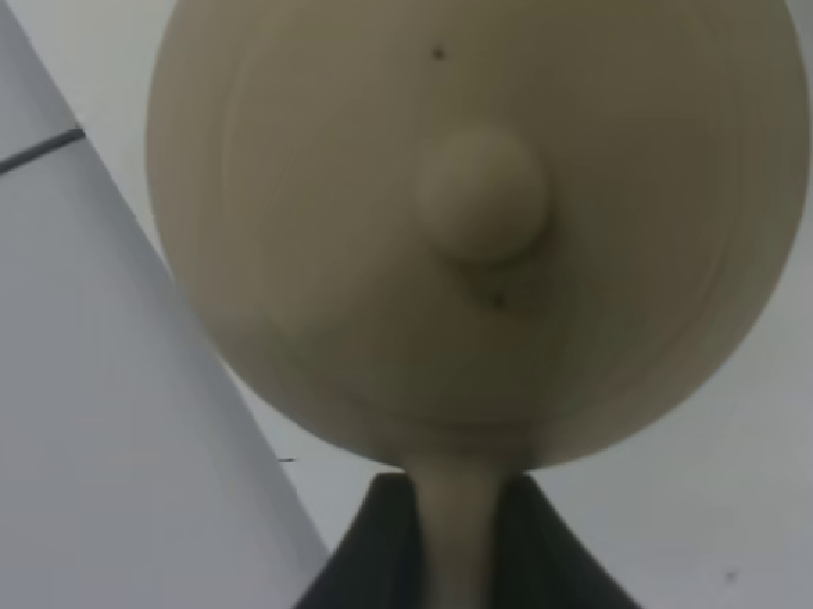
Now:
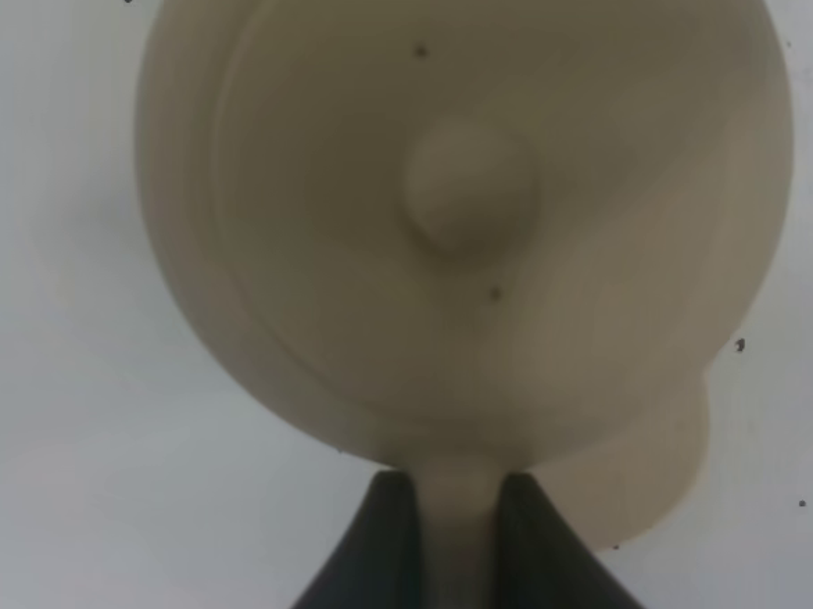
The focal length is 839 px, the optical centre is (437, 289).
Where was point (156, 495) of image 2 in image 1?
out of view
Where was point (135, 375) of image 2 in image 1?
hidden
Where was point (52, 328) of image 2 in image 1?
hidden
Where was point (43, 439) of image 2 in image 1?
hidden
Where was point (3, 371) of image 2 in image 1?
hidden
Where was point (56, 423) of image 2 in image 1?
hidden
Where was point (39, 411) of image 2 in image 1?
hidden
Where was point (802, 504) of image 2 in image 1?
out of view
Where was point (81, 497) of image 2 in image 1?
out of view
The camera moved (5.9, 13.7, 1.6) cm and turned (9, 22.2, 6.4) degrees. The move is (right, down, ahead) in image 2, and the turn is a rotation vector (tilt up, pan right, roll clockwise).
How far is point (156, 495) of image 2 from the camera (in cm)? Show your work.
In image 1: out of view, so can't triangulate
Depth ~ 32.5 cm
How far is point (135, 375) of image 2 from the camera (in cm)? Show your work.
In image 1: hidden, so can't triangulate
Depth ~ 30.3 cm
